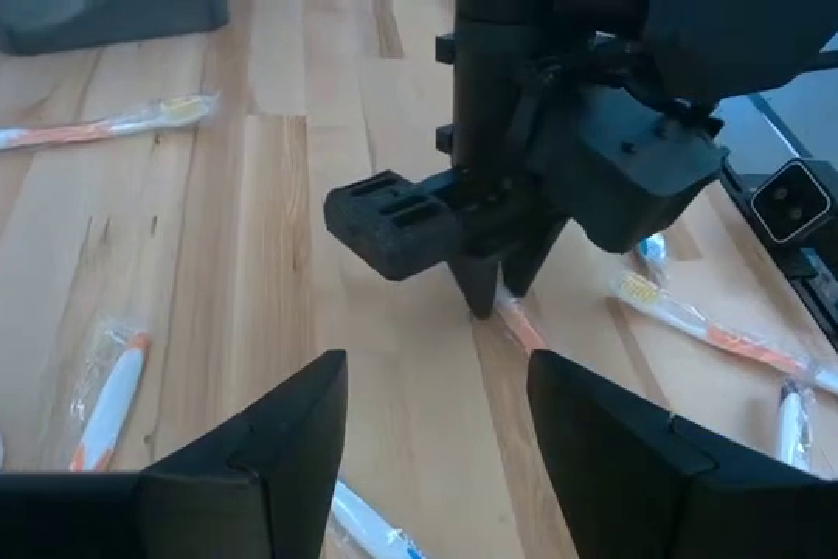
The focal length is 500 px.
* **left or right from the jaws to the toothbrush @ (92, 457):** Left.
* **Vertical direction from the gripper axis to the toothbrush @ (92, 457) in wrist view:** Down.
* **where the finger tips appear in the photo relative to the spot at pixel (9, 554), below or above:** Above.
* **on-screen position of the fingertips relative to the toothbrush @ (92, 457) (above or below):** Above.
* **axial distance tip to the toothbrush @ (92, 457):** 8.2 centimeters.
